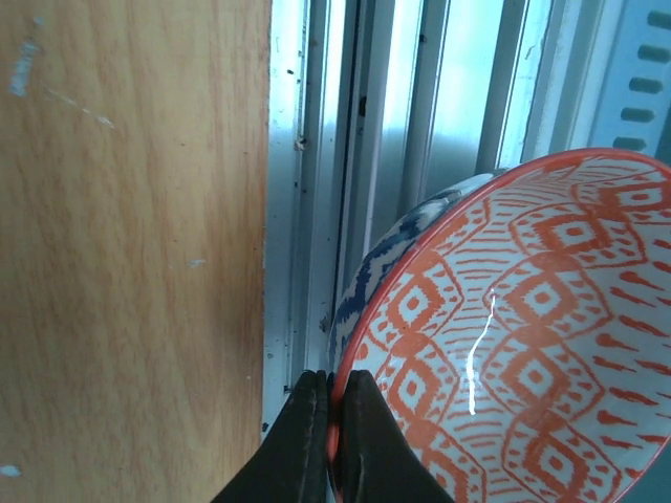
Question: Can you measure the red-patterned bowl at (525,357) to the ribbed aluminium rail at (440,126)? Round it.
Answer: 3 inches

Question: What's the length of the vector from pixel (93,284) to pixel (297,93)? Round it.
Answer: 3 inches

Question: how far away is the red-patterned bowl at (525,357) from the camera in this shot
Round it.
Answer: 6 inches

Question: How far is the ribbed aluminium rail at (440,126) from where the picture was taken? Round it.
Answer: 5 inches

